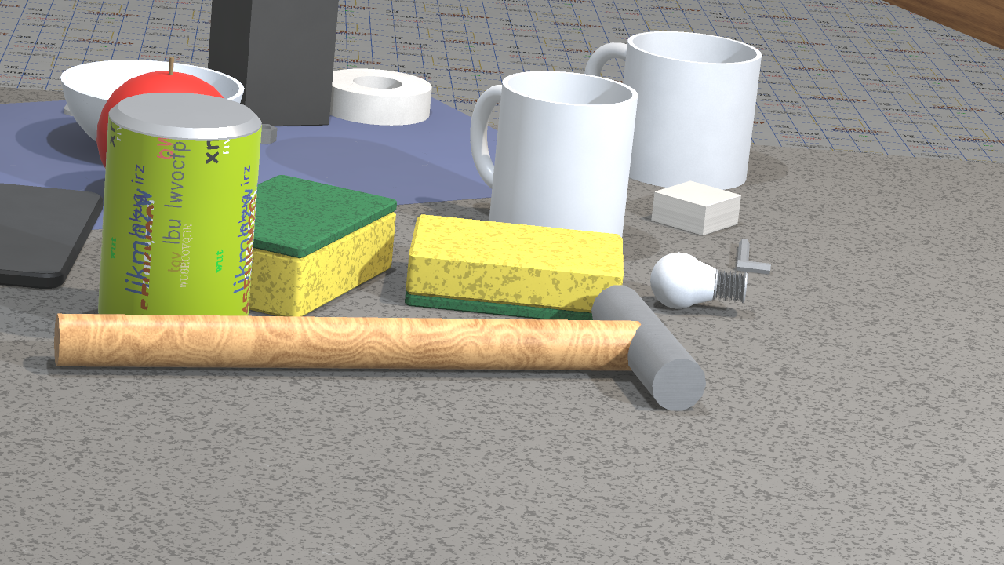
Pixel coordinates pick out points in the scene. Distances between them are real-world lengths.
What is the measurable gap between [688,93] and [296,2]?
25.2 cm

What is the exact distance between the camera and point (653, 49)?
1789 mm

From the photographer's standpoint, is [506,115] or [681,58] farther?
[681,58]

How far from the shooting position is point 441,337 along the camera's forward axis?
1.373 metres

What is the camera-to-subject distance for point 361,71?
1869 millimetres

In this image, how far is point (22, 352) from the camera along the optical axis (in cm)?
135.6

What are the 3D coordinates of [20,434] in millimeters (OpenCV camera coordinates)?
(-212, 67, 1257)

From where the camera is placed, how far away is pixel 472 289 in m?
1.473

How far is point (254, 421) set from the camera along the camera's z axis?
129.8cm

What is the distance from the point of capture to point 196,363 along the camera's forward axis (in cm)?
134.8

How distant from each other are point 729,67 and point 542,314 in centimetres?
31.0

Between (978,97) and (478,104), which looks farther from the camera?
(978,97)

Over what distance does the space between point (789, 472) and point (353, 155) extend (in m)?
0.521

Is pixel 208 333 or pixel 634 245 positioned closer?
pixel 208 333

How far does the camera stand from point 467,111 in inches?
171.46

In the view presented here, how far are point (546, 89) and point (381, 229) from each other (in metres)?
0.162

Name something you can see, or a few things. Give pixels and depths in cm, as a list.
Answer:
- block [696, 208]: 164.8 cm
- can [179, 205]: 135.9 cm

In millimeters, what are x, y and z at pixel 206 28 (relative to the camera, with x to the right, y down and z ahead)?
(-488, -420, 4711)
